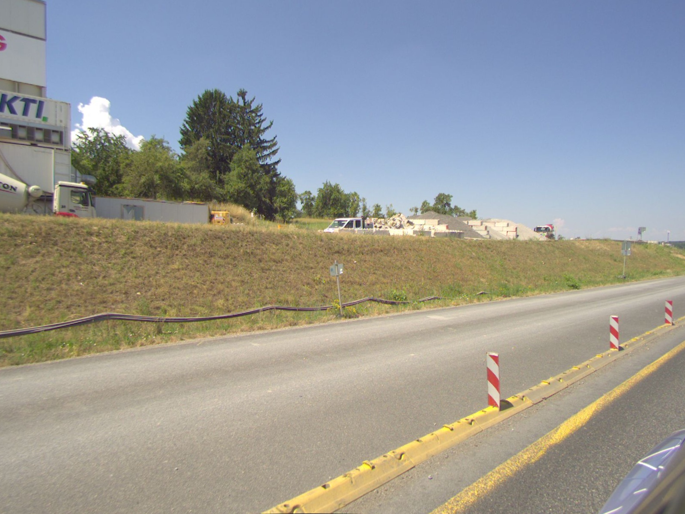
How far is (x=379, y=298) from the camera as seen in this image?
13244 mm

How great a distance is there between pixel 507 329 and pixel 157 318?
7753 mm

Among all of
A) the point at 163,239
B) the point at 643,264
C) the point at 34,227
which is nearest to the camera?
the point at 34,227

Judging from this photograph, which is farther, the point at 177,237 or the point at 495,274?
the point at 495,274

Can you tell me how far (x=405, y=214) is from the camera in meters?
55.4

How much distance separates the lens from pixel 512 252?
95.6 feet

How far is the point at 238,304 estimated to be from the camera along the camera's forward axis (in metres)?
11.7

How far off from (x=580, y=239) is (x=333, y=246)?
36066 mm

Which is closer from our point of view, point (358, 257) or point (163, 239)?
point (163, 239)

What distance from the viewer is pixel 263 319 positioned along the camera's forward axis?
9.27 metres

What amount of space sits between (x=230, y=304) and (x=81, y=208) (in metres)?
16.7

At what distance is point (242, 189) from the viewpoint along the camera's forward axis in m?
63.8

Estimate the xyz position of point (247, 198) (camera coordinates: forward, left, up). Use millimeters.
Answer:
(64633, 14724, 8635)

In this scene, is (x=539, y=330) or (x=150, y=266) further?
(x=150, y=266)

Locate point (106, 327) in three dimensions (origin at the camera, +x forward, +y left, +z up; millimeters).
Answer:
(8837, 5098, -1472)

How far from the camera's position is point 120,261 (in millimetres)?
11093

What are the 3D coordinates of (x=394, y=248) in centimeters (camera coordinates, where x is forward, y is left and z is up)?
(2030, -241, 40)

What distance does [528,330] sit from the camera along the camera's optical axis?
8792 millimetres

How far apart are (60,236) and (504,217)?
66.3 metres

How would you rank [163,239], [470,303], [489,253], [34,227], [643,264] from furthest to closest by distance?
[643,264]
[489,253]
[470,303]
[163,239]
[34,227]

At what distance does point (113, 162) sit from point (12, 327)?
211 feet

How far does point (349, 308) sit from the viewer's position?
13.3 metres

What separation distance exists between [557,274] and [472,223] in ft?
101
